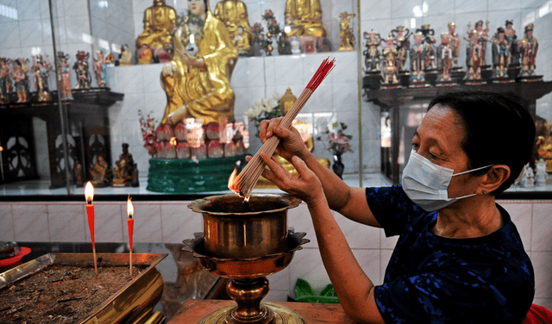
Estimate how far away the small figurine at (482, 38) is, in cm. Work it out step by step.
Edges: (486, 20), (482, 65)
Real size ≈ 33.5 cm
Size in the image = √((486 − 482)² + (65 − 20)²) = 45 px
Focal length ≈ 360 px
Depth = focal length × real size ÷ size in the image = 360 × 33.5 ÷ 45 = 268.0 cm
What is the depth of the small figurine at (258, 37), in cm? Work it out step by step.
Edges: (257, 22), (260, 56)
Real size ≈ 29.7 cm
Size in the image = √((260 − 257)² + (56 − 22)²) = 34 px
Depth = focal length × real size ÷ size in the image = 360 × 29.7 ÷ 34 = 314.5 cm
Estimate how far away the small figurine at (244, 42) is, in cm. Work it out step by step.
Edges: (242, 26), (240, 55)
Real size ≈ 26.0 cm
Size in the image = √((242 − 240)² + (55 − 26)²) = 29 px
Depth = focal length × real size ÷ size in the image = 360 × 26.0 ÷ 29 = 322.8 cm
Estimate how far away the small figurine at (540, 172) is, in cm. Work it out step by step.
Edges: (541, 158), (541, 186)
Real size ≈ 20.5 cm
Size in the image = 186 − 158 = 28 px
Depth = focal length × real size ÷ size in the image = 360 × 20.5 ÷ 28 = 263.6 cm
